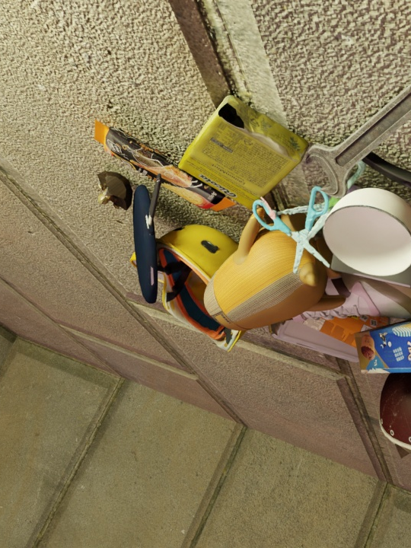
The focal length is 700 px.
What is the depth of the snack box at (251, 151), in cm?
89.6
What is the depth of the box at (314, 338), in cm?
133.7
